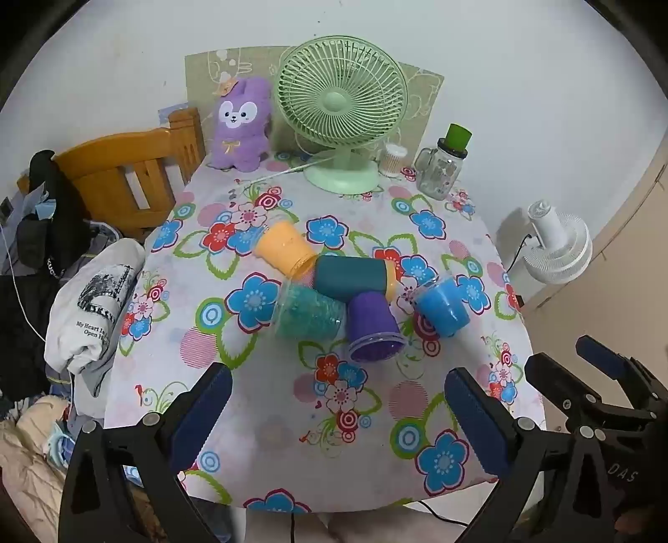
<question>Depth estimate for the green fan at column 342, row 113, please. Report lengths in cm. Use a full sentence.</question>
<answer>Along the camera's viewing axis, the green fan at column 342, row 113 is 32.6 cm out.</answer>
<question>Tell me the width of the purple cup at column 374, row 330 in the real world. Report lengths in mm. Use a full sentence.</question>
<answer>The true width of the purple cup at column 374, row 330 is 62 mm.</answer>
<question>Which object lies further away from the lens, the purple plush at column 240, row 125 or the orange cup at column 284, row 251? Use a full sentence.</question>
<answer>Ranking the purple plush at column 240, row 125 and the orange cup at column 284, row 251 by depth, the farther comes out as the purple plush.</answer>
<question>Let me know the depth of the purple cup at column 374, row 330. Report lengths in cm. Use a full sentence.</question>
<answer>Looking through the camera, the purple cup at column 374, row 330 is about 28.3 cm away.</answer>
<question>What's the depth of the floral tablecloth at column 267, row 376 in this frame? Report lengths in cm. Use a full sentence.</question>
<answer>In camera coordinates, the floral tablecloth at column 267, row 376 has a depth of 30.4 cm.</answer>
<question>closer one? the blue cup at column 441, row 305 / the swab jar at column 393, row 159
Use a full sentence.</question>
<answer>In the depth comparison of the blue cup at column 441, row 305 and the swab jar at column 393, row 159, the closer one is the blue cup.</answer>
